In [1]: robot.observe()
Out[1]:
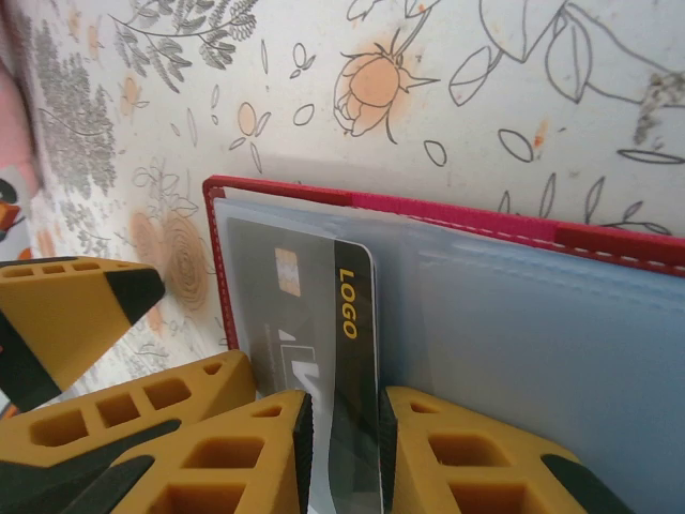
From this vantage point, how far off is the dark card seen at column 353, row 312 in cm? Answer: 9.1 centimetres
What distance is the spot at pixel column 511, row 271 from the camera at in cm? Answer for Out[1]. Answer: 7.0 centimetres
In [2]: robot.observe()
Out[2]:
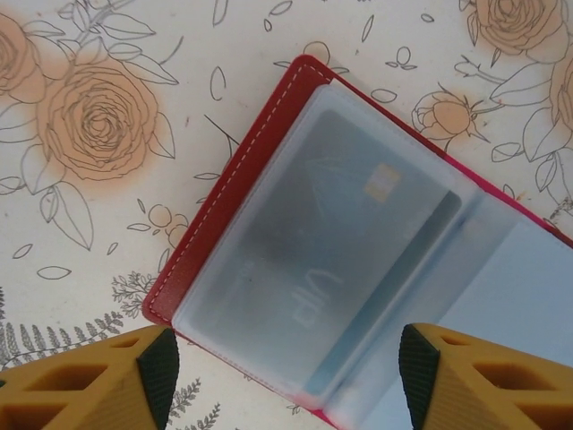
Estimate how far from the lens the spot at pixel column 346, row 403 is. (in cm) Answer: 12.8 centimetres
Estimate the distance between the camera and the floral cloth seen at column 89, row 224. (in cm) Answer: 12.6 centimetres
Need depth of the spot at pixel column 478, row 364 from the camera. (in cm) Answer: 7.0 centimetres
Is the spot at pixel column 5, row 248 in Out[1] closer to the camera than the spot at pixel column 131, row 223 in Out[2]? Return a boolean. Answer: False
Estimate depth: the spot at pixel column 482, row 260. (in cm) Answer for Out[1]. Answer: 7.3 centimetres
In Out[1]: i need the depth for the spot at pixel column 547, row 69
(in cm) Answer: 6.5 centimetres
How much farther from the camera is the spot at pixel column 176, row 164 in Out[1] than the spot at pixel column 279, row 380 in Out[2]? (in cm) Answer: 3.7 centimetres
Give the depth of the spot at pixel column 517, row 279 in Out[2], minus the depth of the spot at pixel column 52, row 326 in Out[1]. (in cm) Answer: -5.5 centimetres
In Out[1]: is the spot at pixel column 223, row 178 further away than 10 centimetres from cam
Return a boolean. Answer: True
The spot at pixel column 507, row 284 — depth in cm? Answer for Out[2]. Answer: 11.7 centimetres
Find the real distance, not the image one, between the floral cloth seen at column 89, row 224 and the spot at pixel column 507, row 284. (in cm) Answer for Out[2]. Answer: 14.7 centimetres
